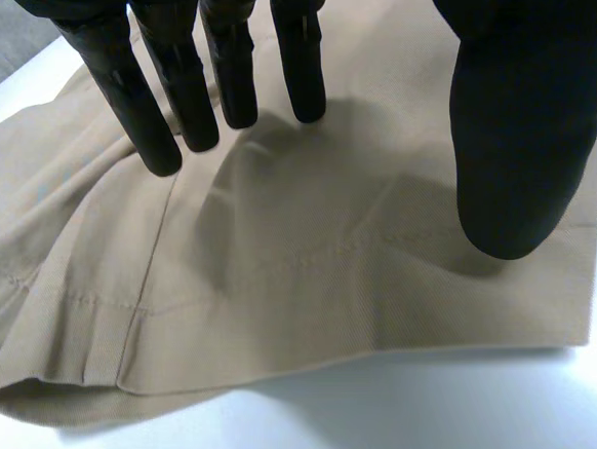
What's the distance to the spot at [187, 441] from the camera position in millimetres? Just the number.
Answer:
150
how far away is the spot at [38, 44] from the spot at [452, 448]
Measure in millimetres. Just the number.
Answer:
831
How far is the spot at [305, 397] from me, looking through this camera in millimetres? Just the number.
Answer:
144
